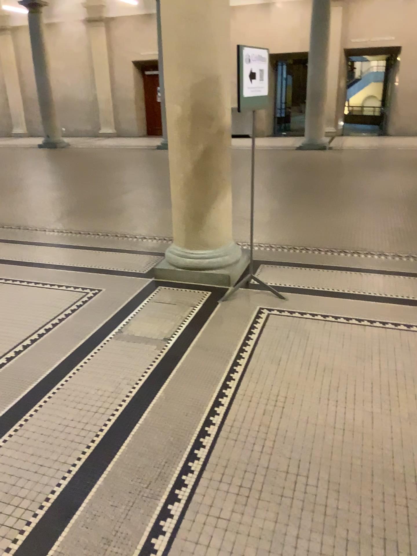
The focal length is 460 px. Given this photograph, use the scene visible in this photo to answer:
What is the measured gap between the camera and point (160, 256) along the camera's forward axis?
4566 mm

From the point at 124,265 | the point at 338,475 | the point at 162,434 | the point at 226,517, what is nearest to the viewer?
the point at 226,517

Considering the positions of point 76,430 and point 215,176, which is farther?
point 215,176

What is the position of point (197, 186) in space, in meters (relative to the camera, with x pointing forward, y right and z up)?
(3.83, -0.08, 0.71)

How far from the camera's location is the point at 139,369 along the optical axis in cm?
279

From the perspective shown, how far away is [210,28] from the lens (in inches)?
136

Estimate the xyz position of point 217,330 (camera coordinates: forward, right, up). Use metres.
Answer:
(3.21, 0.07, -0.41)

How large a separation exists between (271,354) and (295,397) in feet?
1.49

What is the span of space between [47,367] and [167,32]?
250cm

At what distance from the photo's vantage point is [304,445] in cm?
215

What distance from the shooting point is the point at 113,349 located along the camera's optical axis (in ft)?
9.90

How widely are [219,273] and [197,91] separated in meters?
1.49

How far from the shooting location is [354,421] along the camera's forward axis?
90.4 inches

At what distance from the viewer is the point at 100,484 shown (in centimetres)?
197

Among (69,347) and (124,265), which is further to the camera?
(124,265)

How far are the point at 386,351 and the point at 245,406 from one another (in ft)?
3.39

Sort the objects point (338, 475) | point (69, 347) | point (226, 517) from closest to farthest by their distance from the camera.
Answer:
point (226, 517) → point (338, 475) → point (69, 347)

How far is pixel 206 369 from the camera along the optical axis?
9.07 ft

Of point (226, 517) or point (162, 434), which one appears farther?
point (162, 434)

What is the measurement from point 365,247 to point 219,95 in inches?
81.6

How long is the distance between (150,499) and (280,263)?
2832 millimetres

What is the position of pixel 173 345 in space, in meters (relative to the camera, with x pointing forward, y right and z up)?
(3.04, -0.22, -0.48)

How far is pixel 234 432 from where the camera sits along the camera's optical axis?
2.25m
